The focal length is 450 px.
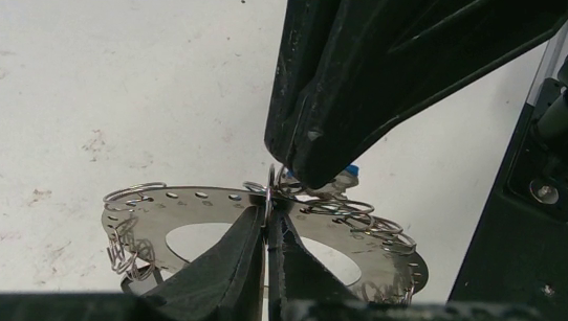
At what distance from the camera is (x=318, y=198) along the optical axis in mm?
154

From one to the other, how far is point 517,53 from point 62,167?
1.319ft

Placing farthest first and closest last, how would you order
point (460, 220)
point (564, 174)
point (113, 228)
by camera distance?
point (564, 174), point (460, 220), point (113, 228)

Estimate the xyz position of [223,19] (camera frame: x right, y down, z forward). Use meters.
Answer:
(-0.074, -0.174, 0.559)

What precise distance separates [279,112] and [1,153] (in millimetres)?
400

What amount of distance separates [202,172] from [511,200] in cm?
31.0

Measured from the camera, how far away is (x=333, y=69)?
0.098m

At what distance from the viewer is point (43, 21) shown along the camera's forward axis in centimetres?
52.1

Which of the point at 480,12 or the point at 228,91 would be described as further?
the point at 228,91

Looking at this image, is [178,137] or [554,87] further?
[554,87]

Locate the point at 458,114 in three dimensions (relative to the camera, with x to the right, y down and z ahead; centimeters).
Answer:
(19.9, -5.2, 51.6)

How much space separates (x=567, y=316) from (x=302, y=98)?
1.324 feet

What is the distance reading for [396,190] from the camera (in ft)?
1.471

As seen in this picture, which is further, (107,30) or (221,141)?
(107,30)

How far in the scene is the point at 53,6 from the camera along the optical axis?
53.6cm

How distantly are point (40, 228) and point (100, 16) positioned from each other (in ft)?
0.908

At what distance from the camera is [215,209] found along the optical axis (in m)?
0.154

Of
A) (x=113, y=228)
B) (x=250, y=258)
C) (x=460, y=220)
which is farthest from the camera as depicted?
(x=460, y=220)

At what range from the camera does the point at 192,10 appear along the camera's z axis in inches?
22.08

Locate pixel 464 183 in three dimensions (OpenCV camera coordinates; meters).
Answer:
(0.185, 0.024, 0.463)

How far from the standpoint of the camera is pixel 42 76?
0.474 metres

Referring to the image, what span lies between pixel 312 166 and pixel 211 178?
329 mm

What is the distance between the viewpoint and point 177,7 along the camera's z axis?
561 mm
